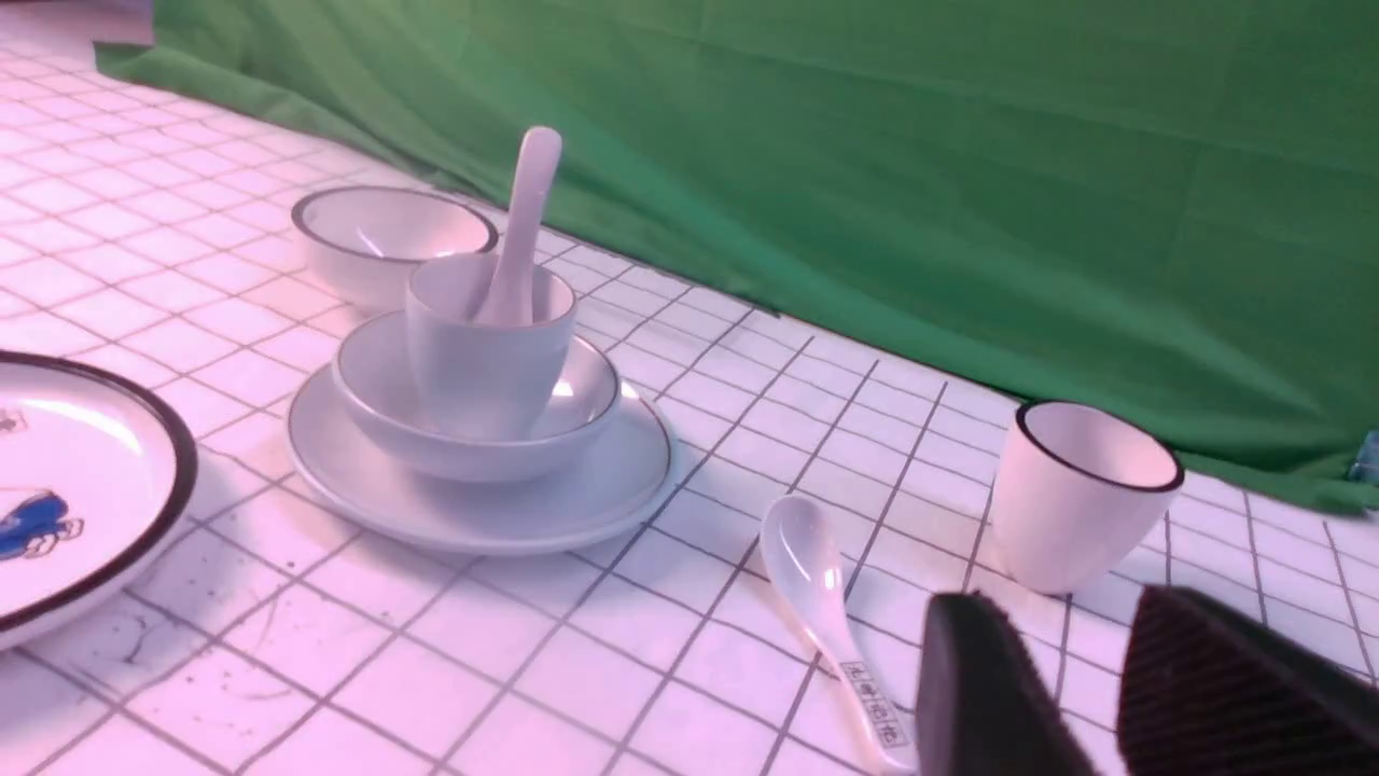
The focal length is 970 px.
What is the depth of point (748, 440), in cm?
54.9
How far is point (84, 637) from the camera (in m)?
0.338
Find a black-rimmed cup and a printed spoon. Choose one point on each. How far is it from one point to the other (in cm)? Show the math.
Black-rimmed cup: at (1082, 496), depth ≈ 43.4 cm
Printed spoon: at (819, 594), depth ≈ 43.2 cm
Difference in the image plane ≈ 12.4 cm
Depth difference = 43.4 - 43.2 = 0.2 cm
Straight-line distance = sqrt(difference in the image plane^2 + depth difference^2) = sqrt(12.4^2 + 0.2^2) = 12.4 cm
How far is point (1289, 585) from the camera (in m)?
0.541
